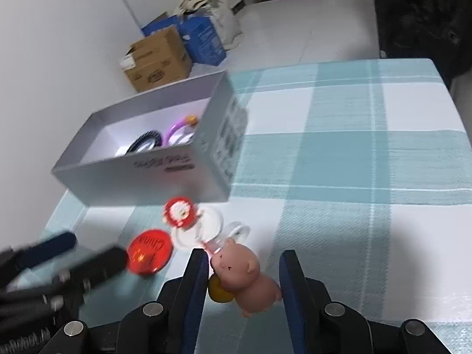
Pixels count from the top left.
Would the lens need a longer focus distance for the red badge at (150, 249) than for the pink pig toy? yes
Between the red badge and the pink pig toy, which has the larger pixel column number, counting from the image's left edge: the pink pig toy or the red badge? the pink pig toy
Would a person facing the camera see the pink pig toy to the left of the red badge? yes
Suppose a depth-based mist overlay is applied to the picture. Which of the pink pig toy or the red badge would be hidden less by the mist? the pink pig toy
